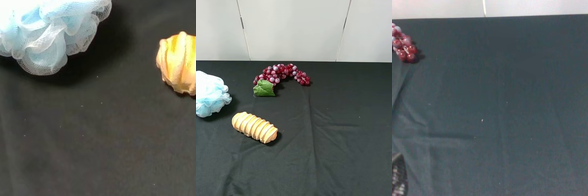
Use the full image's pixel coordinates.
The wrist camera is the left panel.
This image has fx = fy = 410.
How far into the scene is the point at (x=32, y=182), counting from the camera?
Around 14.5 in.

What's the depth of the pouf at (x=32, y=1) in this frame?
Around 14.0 in.

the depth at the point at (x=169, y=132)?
Around 15.7 in.

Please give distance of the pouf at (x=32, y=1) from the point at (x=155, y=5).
Around 6.8 in.

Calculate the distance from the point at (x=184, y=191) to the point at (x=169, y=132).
Around 2.3 in.

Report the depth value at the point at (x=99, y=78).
Around 16.8 in.

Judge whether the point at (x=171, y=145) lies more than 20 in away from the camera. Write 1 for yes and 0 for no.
0

